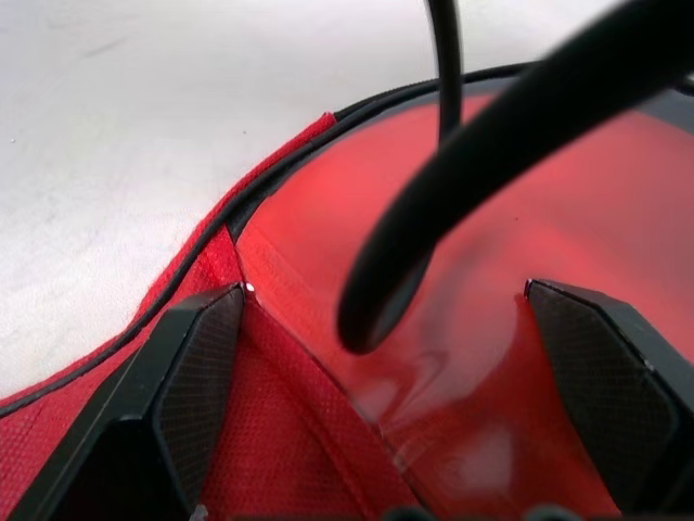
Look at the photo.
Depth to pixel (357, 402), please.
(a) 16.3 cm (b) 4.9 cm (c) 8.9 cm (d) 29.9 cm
c
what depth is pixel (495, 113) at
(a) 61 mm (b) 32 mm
a
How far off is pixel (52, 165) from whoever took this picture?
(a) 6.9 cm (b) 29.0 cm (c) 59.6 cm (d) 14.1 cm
d
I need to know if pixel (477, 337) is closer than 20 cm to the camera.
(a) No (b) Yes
b
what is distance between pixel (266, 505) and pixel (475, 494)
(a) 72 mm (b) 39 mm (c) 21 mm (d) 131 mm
b
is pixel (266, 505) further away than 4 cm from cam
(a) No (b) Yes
b
